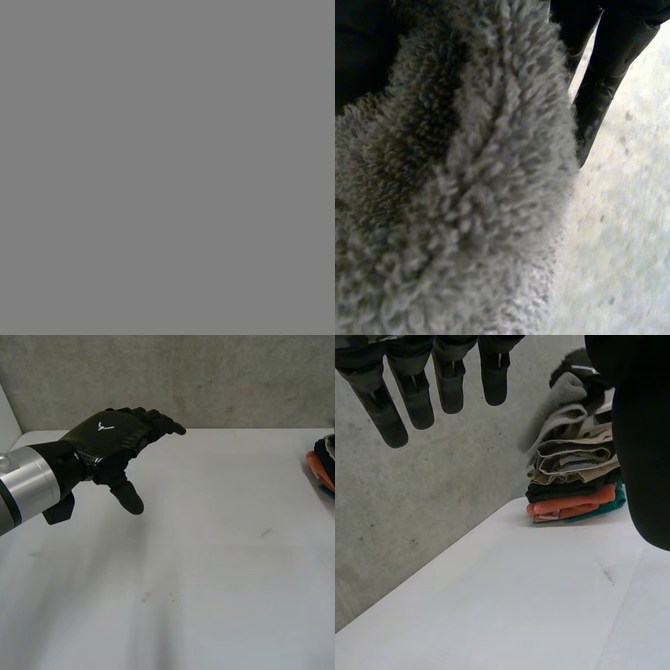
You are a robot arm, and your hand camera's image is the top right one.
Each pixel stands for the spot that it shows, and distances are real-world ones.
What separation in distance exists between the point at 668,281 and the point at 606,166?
0.705 feet

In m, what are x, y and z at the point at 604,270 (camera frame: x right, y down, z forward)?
(0.172, 0.175, 0.474)

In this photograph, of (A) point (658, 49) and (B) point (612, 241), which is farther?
(A) point (658, 49)

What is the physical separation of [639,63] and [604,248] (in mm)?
407

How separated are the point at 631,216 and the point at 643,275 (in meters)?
0.098

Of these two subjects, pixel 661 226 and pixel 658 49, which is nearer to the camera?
pixel 661 226

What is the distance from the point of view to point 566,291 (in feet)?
1.522

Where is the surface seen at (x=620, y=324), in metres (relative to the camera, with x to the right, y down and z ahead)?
(0.187, 0.249, 0.449)

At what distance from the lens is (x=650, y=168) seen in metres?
0.534

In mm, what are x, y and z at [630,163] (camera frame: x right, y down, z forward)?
(241, -7, 538)

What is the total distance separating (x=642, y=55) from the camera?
2.041 feet

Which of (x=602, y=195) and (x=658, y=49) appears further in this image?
(x=658, y=49)

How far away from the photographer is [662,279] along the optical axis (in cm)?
47.1

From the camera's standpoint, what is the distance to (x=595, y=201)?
51.3cm

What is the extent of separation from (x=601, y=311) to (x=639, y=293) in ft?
0.228

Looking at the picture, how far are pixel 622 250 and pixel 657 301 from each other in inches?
3.57

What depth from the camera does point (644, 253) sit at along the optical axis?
484mm

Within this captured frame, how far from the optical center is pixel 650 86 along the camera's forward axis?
594mm

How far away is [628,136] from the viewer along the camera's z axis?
0.556 m

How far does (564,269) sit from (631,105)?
357 mm

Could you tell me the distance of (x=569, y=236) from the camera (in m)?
0.493
